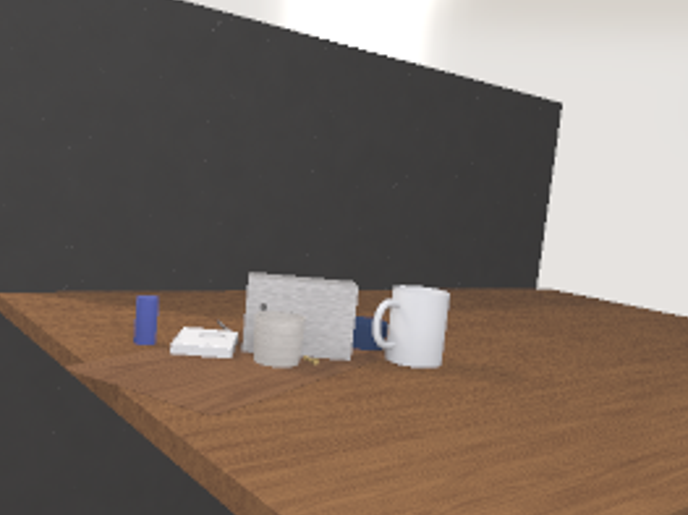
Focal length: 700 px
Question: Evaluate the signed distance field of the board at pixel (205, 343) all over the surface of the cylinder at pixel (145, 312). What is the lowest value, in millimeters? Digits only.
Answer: 27

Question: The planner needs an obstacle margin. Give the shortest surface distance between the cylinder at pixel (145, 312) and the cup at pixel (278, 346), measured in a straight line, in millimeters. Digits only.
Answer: 131

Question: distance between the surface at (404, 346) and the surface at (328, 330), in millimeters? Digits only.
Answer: 103

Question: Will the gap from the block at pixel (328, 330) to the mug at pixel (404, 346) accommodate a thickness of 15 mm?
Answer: yes

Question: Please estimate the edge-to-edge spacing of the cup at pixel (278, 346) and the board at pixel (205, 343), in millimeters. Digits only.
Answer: 27

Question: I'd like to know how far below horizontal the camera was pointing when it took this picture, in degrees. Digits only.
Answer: 5

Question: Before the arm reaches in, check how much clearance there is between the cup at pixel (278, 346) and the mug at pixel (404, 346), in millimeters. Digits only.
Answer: 93

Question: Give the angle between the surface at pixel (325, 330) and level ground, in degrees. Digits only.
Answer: 90

